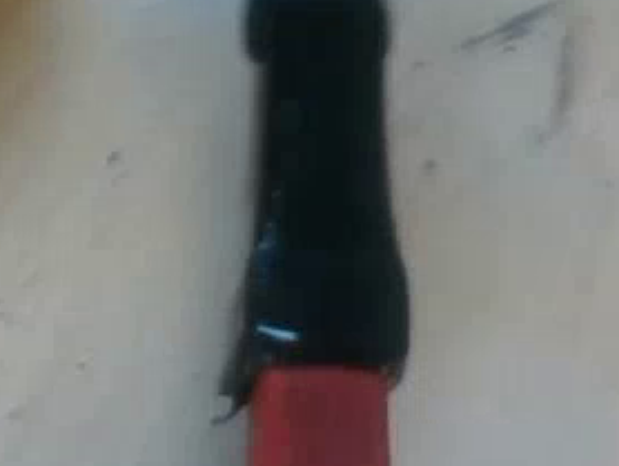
> What's the camera's distance to the spot at (47, 190) (cm)? Reply in plain English.
It's roughly 36.7 centimeters from the lens.
> What's farther from the viewpoint: the spot at (139, 27) or the holder at (317, 259)? Reply in plain English.
My answer is the spot at (139, 27).
> What distance is the spot at (397, 1) from the camera at (cm)? Reply in plain English.
Maybe 40.5 centimeters.
> Range to the spot at (435, 288) (cm)? Reply in plain English.
About 35.1 centimeters.
> Length of the straight line joining the spot at (139, 27) and the holder at (317, 259) (cm)? Reply in plain English.
About 21.0 centimeters.
